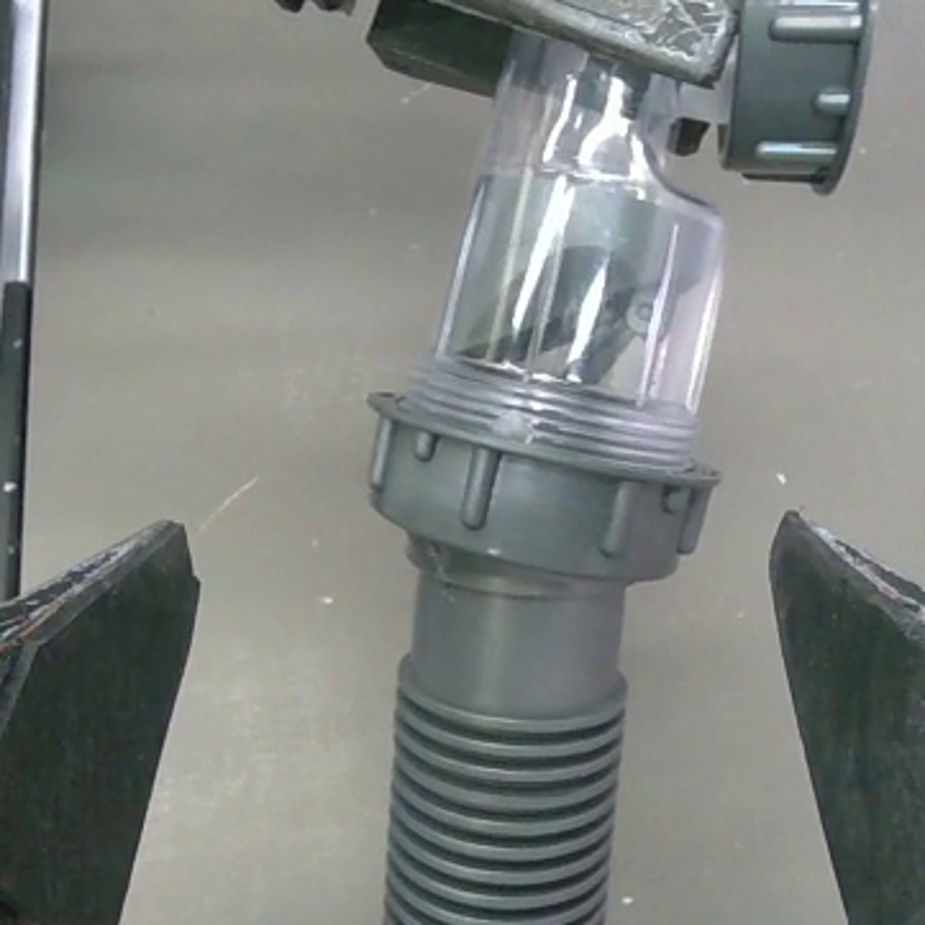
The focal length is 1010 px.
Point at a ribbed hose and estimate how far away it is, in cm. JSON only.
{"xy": [503, 803], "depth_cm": 17.0}
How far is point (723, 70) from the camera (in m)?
0.17
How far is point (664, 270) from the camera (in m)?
0.17
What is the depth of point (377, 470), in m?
0.18
